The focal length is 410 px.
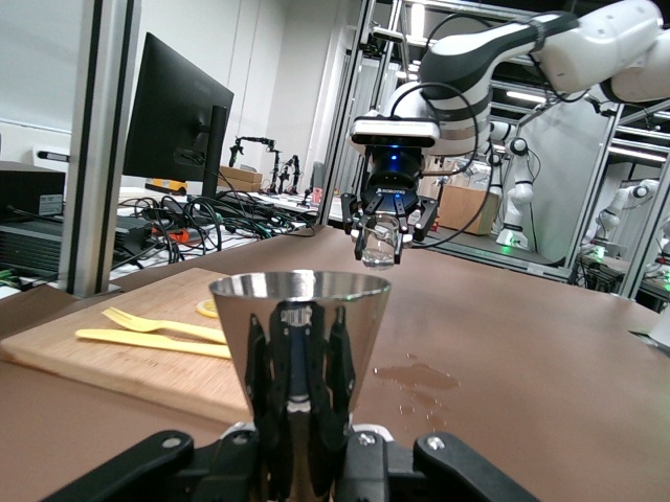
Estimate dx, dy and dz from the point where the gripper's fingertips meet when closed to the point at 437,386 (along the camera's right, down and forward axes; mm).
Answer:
(121, 85, 291)

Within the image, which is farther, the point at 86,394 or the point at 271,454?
the point at 86,394

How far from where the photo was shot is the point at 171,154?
3.513 ft

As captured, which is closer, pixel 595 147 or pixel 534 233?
pixel 595 147

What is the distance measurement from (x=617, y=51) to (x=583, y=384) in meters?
0.478

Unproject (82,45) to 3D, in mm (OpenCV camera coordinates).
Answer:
(-267, -219, 417)

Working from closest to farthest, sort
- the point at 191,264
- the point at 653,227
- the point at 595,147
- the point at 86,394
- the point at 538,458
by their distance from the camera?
the point at 86,394
the point at 538,458
the point at 191,264
the point at 653,227
the point at 595,147

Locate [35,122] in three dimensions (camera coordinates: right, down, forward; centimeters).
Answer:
(-174.3, -76.3, 230.3)

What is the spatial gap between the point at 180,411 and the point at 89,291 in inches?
9.43

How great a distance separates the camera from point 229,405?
1.020 ft

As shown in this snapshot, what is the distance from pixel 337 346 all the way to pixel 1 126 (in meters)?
2.657

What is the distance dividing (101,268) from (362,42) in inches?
54.03

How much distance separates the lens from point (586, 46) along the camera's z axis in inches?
22.62

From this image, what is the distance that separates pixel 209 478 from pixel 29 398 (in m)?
0.285

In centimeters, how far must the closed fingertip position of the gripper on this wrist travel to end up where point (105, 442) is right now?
19.0

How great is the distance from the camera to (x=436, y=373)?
48.7 cm

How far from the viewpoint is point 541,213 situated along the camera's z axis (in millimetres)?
2652

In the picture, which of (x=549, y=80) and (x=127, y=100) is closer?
(x=127, y=100)

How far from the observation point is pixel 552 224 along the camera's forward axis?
2.476 metres

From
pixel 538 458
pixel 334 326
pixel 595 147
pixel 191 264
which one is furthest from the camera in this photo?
pixel 595 147

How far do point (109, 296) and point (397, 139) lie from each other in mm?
429

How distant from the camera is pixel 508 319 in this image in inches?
31.91

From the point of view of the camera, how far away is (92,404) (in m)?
0.303

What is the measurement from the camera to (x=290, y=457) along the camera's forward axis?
0.321 ft

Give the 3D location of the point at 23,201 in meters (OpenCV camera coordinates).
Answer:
(-0.439, -0.076, 0.558)

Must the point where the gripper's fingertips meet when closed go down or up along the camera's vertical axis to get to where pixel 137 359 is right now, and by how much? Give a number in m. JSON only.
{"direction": "down", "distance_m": 0.027}

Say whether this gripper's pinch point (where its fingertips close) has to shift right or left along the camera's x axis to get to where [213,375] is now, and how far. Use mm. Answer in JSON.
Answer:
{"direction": "left", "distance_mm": 97}
